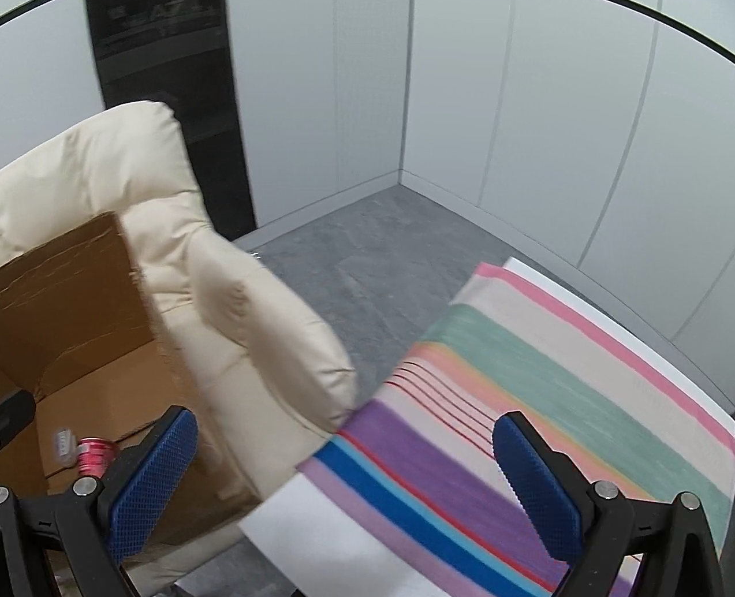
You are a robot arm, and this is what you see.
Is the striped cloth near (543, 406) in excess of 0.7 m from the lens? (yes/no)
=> No.
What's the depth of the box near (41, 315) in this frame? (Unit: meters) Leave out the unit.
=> 0.305
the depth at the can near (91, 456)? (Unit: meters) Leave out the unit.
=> 0.269
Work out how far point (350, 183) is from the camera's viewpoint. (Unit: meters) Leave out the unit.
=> 1.422
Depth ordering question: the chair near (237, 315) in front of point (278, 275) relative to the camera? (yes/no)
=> Yes.
